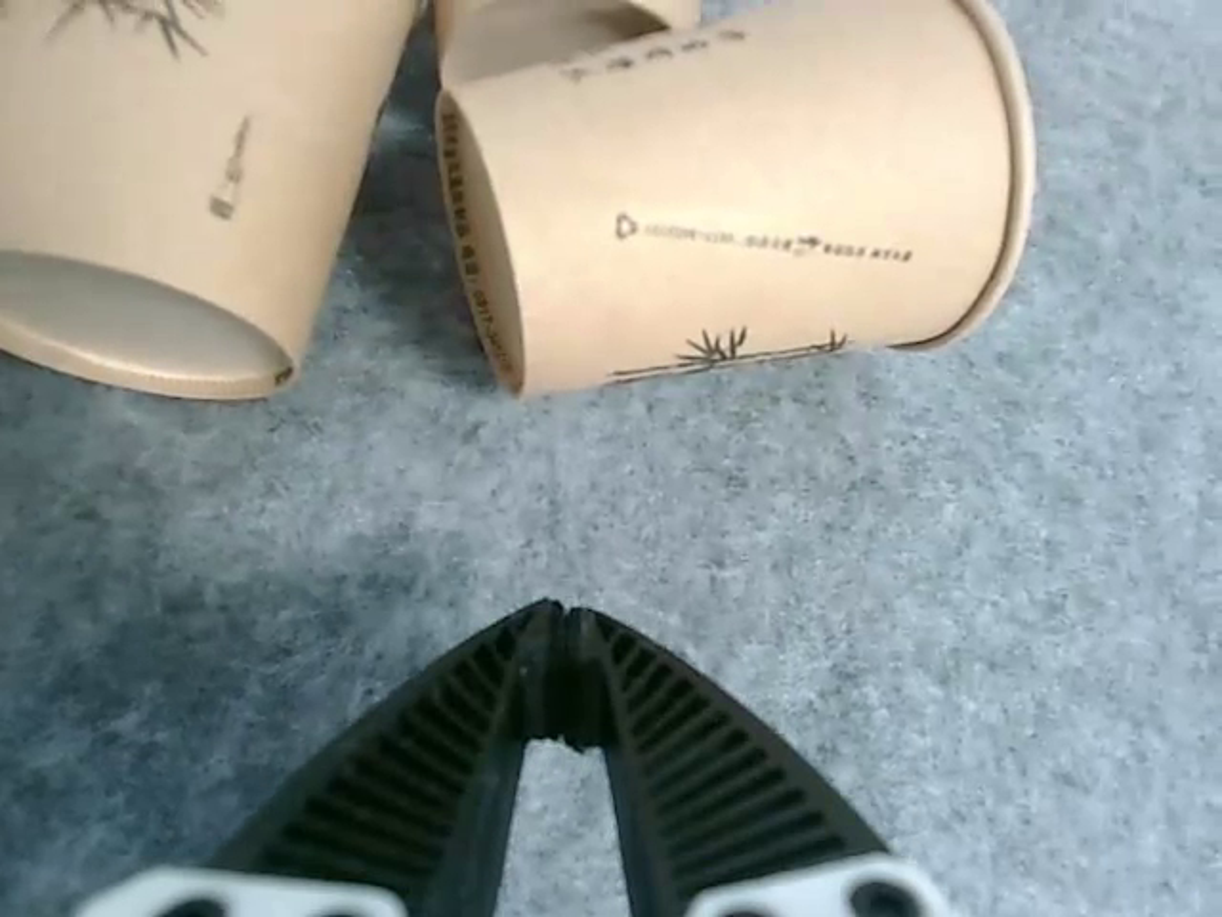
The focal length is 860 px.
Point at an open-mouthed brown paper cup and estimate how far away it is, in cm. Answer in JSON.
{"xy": [799, 180], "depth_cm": 13.6}
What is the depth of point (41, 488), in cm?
15.3
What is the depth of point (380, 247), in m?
0.185
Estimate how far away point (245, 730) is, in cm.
14.6
